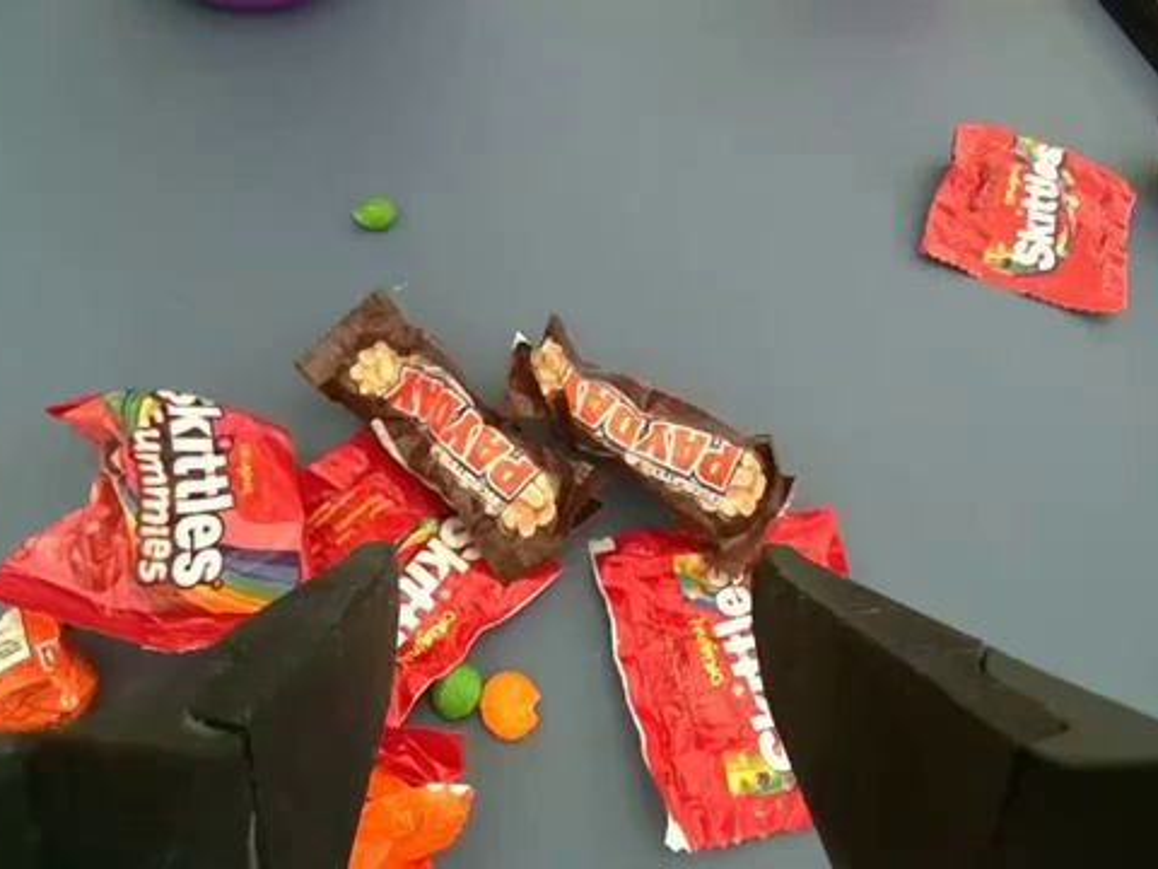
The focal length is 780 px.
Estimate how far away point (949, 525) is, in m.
0.240
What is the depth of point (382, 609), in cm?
9.1
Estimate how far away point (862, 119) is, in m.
0.338
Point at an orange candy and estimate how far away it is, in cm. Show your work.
Position in the image: (512, 696)
Endpoints: (510, 672), (510, 739)
Size in pixels = 739 - 672 = 67 px
Physical size ≈ 1.7 cm
Depth = focal length * physical size / size in pixels = 780 * 1.7 / 67 = 19.8 cm
